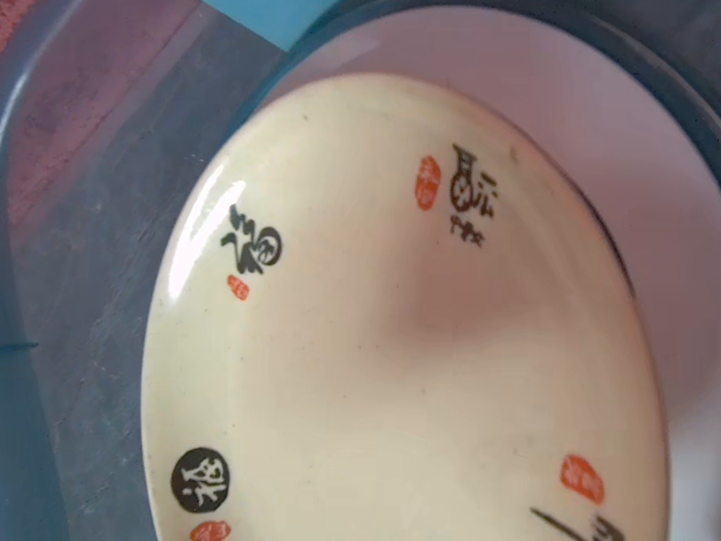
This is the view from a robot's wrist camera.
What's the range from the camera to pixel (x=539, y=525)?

approx. 10.4 cm

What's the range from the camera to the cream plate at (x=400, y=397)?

approx. 13.2 cm

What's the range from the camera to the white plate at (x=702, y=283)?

approx. 9.2 cm

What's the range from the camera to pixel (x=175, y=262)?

approx. 17.2 cm

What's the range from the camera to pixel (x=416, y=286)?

approx. 13.0 cm

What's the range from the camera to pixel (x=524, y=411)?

approx. 10.8 cm

